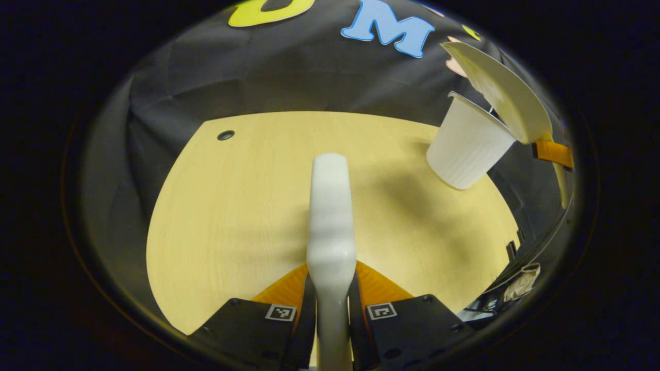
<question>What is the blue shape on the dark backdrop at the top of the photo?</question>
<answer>A letter M</answer>
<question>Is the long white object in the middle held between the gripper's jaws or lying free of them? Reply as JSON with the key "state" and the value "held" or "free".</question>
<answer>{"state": "held"}</answer>
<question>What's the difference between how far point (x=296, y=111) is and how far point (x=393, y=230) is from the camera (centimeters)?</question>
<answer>23.3</answer>
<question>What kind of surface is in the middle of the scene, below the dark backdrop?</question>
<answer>A pale wood-grain tabletop</answer>
